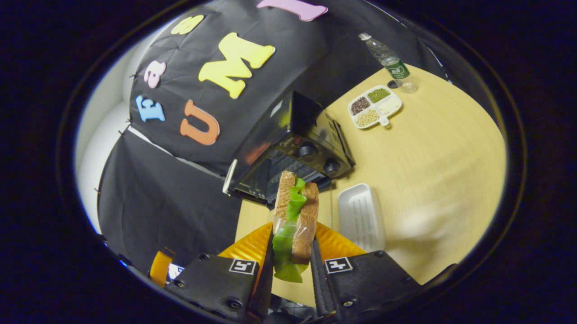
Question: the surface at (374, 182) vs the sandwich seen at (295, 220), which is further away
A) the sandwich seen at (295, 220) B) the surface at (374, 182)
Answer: B) the surface at (374, 182)

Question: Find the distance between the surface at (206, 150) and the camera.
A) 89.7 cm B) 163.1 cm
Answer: A) 89.7 cm

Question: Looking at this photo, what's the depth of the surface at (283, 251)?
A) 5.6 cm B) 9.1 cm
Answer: B) 9.1 cm

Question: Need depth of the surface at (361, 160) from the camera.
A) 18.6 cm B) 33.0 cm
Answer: B) 33.0 cm

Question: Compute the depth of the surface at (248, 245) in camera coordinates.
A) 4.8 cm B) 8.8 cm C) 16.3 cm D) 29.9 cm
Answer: B) 8.8 cm

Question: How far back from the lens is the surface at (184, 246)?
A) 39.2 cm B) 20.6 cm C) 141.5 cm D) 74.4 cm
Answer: D) 74.4 cm

